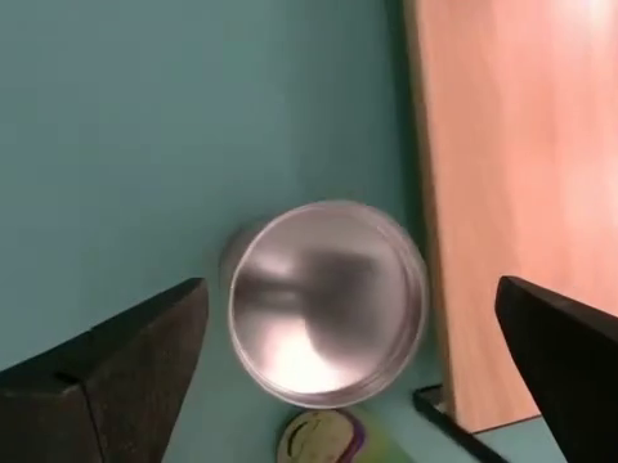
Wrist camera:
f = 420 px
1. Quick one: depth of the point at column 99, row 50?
21.6 centimetres
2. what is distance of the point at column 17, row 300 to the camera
20.7 centimetres
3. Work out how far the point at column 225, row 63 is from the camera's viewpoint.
23.0 centimetres
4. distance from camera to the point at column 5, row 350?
20.6 centimetres
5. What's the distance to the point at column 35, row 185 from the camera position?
20.9 centimetres
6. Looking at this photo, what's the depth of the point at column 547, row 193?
22.7 centimetres
